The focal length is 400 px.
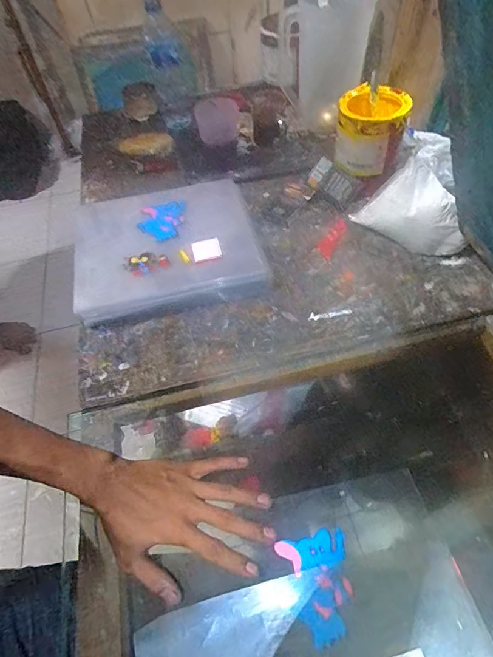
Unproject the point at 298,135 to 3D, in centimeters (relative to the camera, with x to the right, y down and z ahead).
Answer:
(10.6, -39.3, 81.2)

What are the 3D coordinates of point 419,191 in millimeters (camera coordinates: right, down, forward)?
(249, -196, 572)

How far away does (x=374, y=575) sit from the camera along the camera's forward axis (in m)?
0.386

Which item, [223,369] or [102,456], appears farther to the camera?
[223,369]

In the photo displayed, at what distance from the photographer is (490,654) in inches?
13.59

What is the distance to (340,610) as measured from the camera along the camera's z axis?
1.219 feet

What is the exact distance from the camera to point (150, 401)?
1.664 feet

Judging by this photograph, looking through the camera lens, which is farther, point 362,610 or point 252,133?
point 252,133

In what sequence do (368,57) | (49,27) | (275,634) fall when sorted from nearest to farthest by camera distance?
1. (275,634)
2. (368,57)
3. (49,27)

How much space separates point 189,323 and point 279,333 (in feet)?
0.424

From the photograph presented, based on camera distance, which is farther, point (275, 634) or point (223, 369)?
point (223, 369)

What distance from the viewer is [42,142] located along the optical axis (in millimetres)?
1811

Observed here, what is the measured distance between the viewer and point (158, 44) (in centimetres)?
72.9

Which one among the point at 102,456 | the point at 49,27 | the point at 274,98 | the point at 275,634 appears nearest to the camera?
the point at 275,634

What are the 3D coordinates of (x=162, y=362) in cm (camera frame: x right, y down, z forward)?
(-11.3, 4.6, 53.7)

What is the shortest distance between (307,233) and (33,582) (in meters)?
0.603

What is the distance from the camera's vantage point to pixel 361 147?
631 millimetres

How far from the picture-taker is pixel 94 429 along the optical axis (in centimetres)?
49.5

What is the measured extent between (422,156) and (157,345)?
2.187ft

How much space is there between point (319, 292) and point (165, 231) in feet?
0.854

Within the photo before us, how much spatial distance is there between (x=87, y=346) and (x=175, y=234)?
0.722 ft

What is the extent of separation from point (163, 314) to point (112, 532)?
0.282 meters

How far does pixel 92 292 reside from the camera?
0.551 meters
